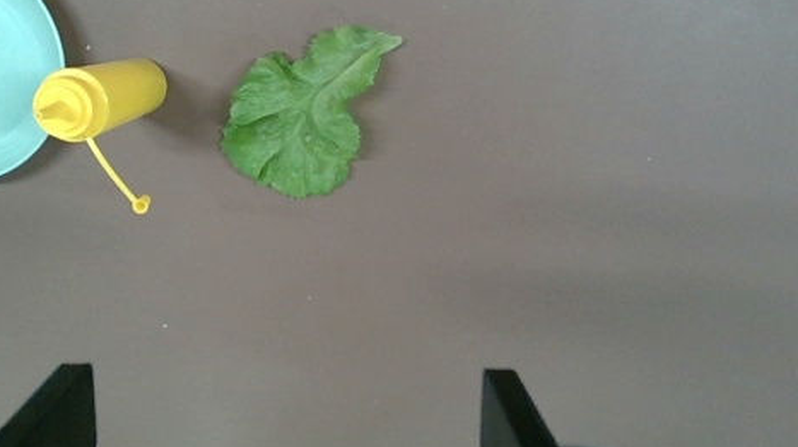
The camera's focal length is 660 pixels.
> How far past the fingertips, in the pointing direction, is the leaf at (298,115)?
~0.387m.
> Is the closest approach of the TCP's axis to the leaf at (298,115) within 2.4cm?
No.
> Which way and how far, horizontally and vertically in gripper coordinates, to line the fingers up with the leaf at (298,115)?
0.018m left; 0.038m up.
